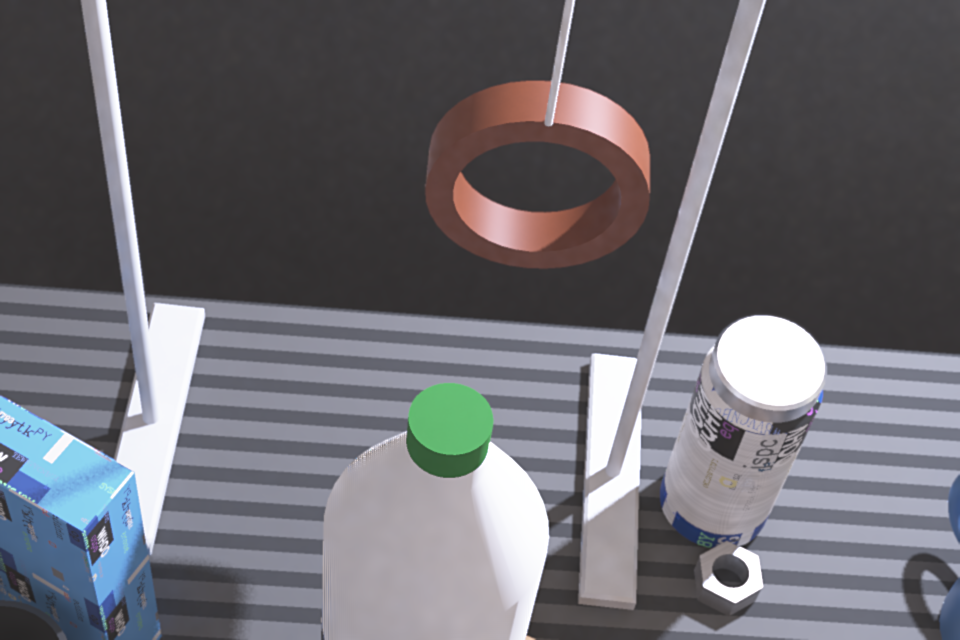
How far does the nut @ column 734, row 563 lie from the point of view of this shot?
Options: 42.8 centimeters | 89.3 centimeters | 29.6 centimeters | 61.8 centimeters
89.3 centimeters

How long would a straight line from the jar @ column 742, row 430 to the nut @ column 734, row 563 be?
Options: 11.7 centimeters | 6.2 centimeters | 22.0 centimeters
11.7 centimeters

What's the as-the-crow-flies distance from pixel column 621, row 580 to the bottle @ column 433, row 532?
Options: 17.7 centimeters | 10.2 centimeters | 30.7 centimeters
30.7 centimeters

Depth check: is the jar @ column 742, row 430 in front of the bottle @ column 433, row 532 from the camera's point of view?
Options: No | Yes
No

